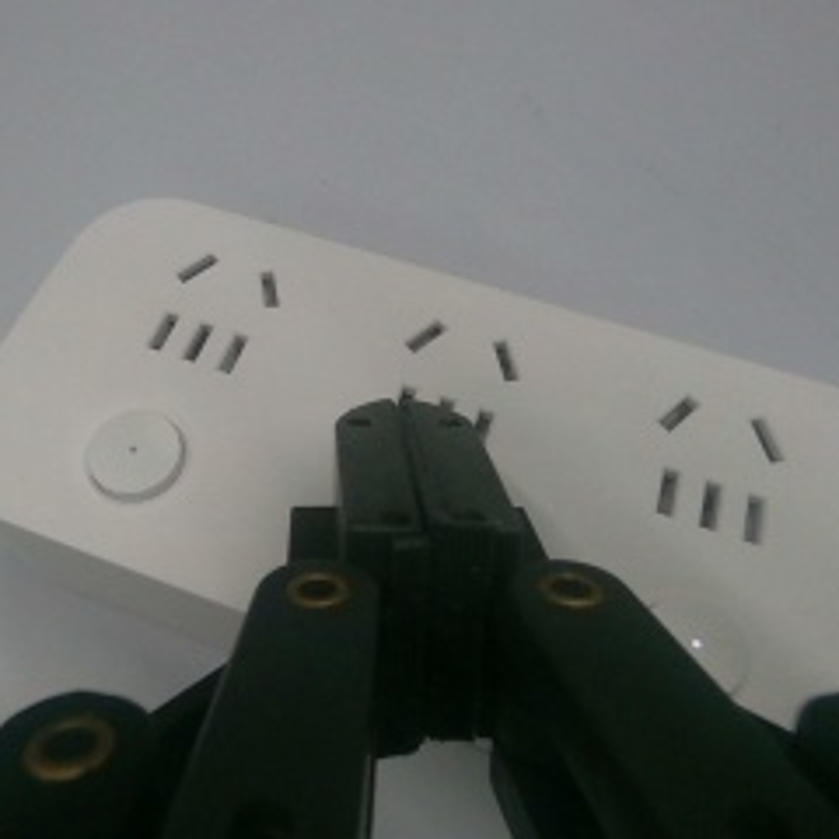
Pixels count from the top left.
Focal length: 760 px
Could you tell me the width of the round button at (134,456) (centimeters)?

about 1.5 cm

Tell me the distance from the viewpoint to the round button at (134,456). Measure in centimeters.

about 11.6 cm

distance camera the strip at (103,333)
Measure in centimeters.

about 12.8 cm

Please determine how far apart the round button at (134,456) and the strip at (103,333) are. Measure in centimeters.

about 2.5 cm

